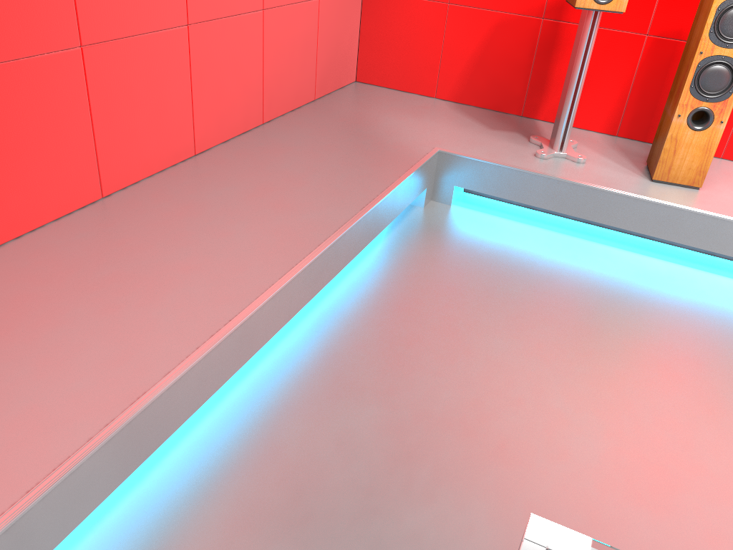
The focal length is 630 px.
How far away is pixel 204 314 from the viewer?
1.65 m

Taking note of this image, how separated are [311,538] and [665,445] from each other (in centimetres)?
101

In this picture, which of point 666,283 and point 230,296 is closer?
point 230,296

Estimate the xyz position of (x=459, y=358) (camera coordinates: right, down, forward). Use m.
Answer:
(0.29, 0.26, 1.99)

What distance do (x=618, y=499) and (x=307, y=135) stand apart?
6.51ft

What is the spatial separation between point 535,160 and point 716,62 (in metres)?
0.78

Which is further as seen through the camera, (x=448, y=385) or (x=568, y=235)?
(x=568, y=235)

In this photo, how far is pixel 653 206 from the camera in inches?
102

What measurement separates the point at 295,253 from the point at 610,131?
82.4 inches

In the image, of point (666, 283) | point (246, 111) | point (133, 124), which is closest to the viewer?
point (133, 124)

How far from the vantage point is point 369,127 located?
3.06 meters

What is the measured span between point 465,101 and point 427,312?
1757mm

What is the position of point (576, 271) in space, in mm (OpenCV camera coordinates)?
(841, -16, 2542)

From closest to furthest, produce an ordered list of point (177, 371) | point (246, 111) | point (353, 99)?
point (177, 371) < point (246, 111) < point (353, 99)

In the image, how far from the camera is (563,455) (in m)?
1.68

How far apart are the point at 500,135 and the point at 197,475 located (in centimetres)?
225

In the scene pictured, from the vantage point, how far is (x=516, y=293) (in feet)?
7.74

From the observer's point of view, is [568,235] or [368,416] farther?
[568,235]

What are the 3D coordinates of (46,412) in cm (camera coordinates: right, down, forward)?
(-66, 29, 132)

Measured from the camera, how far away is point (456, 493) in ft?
5.07

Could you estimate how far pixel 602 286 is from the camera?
2.46 meters

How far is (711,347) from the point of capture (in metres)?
2.17

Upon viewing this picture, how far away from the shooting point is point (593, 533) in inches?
58.2
